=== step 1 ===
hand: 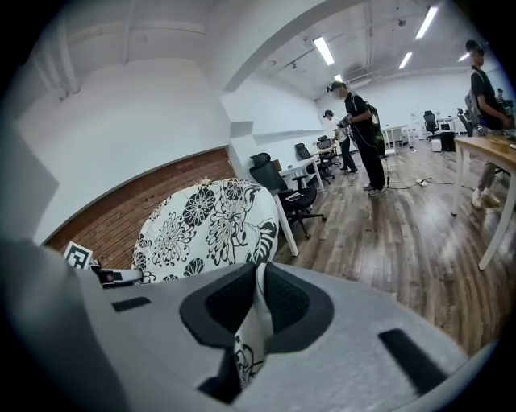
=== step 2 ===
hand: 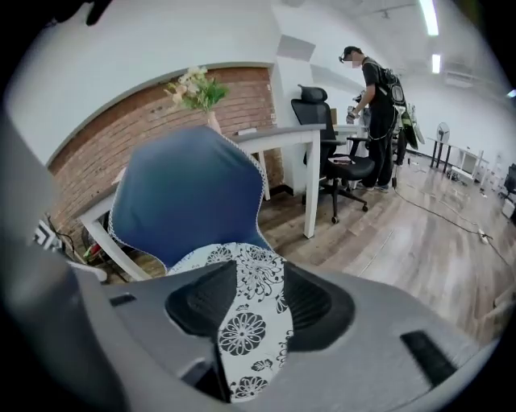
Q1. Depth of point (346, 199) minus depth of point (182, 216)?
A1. ~0.85 m

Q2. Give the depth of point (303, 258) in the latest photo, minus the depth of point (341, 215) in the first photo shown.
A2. -0.66 m

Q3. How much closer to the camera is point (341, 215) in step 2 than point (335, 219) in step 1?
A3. 0.39 m

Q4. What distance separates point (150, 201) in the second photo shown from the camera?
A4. ~0.28 m

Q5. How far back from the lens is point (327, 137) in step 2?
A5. ~0.99 m

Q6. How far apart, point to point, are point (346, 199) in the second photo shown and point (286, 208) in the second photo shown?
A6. ~0.69 m

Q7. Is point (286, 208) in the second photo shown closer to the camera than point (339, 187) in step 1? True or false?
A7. True

